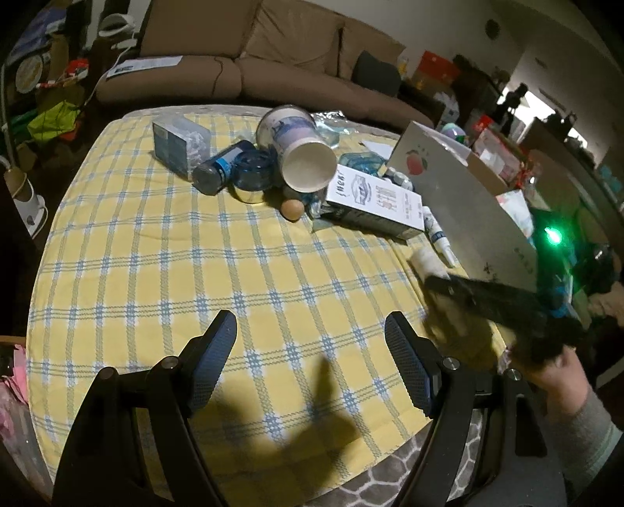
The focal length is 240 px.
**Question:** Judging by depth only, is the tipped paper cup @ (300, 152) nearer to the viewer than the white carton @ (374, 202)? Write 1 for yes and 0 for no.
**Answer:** 1

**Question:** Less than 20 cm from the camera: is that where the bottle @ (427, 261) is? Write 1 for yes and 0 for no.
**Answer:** 0

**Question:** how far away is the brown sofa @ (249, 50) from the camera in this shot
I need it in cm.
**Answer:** 93.2

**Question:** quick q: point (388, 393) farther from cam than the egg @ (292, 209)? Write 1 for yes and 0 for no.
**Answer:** 0

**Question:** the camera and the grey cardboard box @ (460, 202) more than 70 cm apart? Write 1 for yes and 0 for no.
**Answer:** 0

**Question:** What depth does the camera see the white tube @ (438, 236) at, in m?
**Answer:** 0.308

